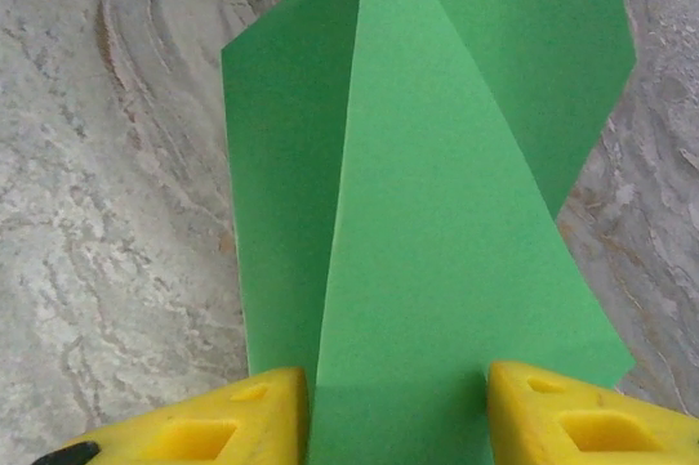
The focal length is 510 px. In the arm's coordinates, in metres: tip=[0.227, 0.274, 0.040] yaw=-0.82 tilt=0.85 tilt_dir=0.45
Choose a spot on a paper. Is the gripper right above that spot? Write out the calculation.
Paper: at (431, 210)
Spot straight below the gripper: (399, 389)
Offset right in the picture ≈ -0.001 m
Offset up in the picture ≈ 0.028 m
Picture right, in the arm's axes = (cos(yaw), sin(yaw)) = (cos(-0.82), sin(-0.82)) = (0.682, -0.731)
Picture up, in the arm's axes = (-sin(yaw), cos(yaw)) = (0.731, 0.682)
Move = offset right · picture right + offset up · picture up = -0.001 · (0.682, -0.731) + 0.028 · (0.731, 0.682) = (0.020, 0.020) m
New position = tip + move = (0.227, 0.274) + (0.020, 0.020) = (0.247, 0.294) m
Distance to move = √(0.020² + 0.020²) = 0.028 m
Lined up (within 0.02 m)? 0.028 ≥ 0.02, so no
